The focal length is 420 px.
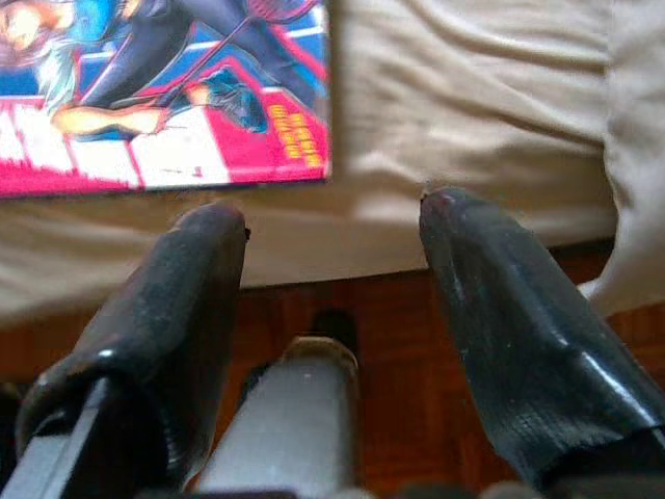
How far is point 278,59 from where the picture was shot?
215 mm

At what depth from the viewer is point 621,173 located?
0.183 meters

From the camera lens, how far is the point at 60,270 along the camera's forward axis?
255 millimetres

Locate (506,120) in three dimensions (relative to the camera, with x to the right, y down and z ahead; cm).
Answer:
(9.4, -6.7, 21.5)

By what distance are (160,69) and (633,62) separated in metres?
0.227

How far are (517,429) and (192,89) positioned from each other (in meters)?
0.218

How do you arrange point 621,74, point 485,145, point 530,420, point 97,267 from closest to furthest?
point 530,420
point 621,74
point 485,145
point 97,267

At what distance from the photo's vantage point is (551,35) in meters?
0.203

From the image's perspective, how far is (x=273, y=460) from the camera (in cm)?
17.8

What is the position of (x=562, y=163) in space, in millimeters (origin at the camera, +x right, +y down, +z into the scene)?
(123, -44, 214)

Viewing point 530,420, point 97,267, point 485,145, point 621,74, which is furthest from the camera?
point 97,267

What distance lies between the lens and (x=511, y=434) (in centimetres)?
6.5

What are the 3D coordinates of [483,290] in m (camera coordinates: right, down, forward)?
(0.026, 0.007, 0.068)

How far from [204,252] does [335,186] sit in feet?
0.528

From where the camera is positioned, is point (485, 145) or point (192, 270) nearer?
point (192, 270)

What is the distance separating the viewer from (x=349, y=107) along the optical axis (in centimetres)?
21.8

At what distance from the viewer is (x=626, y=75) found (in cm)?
17.9

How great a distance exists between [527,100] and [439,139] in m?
0.048

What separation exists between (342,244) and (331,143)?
59 millimetres

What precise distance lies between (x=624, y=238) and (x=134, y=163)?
25.0 cm

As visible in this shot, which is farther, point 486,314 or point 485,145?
point 485,145

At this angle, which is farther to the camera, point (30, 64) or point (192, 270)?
point (30, 64)

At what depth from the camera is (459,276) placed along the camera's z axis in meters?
0.077
